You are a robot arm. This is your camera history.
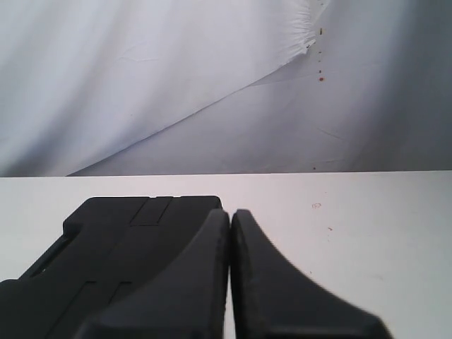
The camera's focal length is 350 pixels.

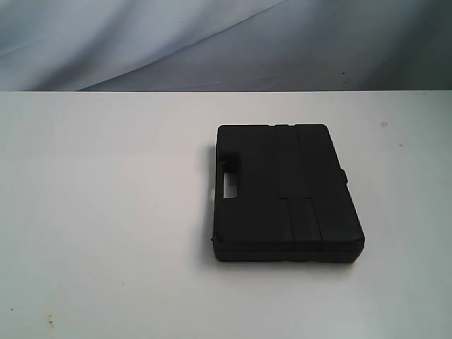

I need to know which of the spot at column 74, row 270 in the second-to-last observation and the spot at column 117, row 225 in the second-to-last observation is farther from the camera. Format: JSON {"estimate": "spot at column 117, row 225 in the second-to-last observation"}
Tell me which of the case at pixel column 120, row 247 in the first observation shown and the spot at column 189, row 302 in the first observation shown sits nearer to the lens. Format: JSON {"estimate": "spot at column 189, row 302 in the first observation shown"}
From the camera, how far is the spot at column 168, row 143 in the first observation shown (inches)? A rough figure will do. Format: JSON {"estimate_in": 39}
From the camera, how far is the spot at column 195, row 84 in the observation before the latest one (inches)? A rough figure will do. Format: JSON {"estimate_in": 36}
